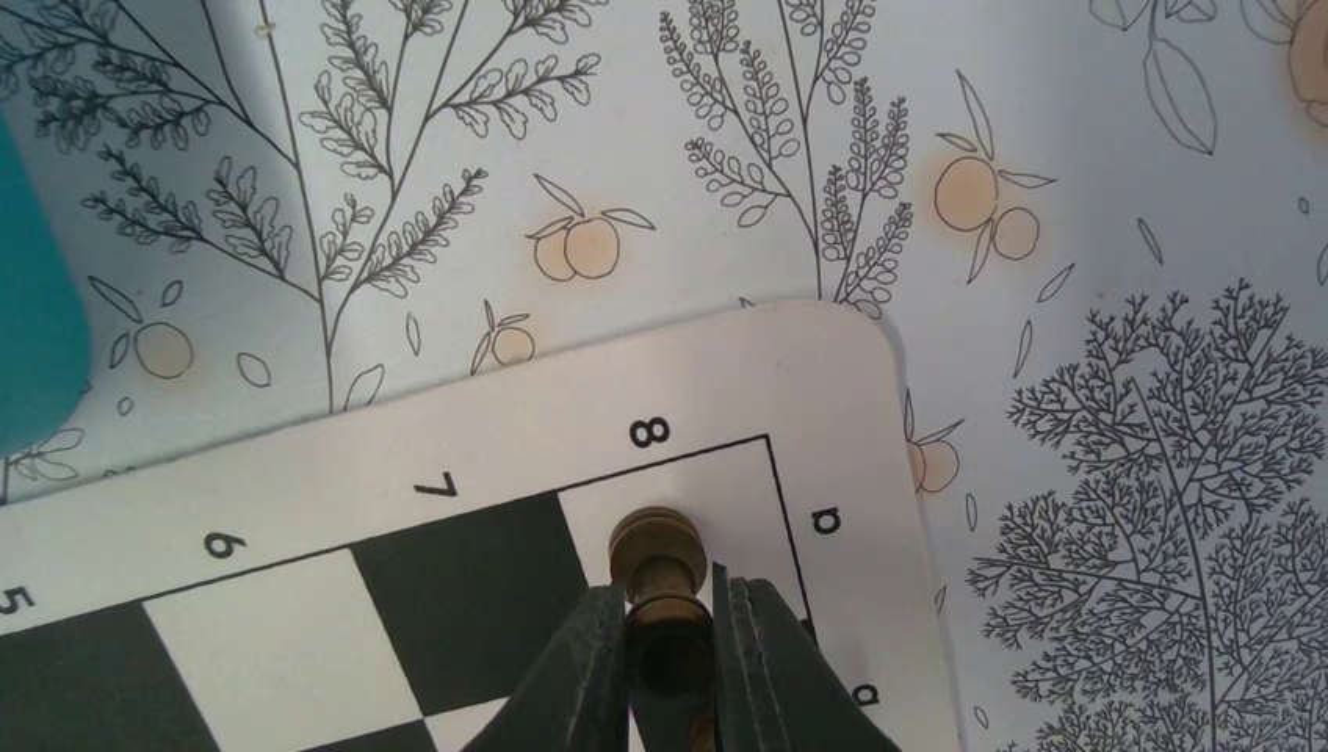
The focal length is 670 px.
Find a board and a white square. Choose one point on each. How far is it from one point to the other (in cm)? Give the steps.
Board: pixel (301, 591), depth ≈ 11.6 cm
White square: pixel (274, 638), depth ≈ 11.7 cm
Gap in the image plane ≈ 1.1 cm
Depth gap = 11.7 - 11.6 = 0.1 cm
Total distance = √(gap in the image plane² + depth gap²) = √(1.1² + 0.1²) = 1.1 cm
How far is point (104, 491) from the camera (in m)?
0.11
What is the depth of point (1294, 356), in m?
0.12
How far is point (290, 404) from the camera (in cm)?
10.9
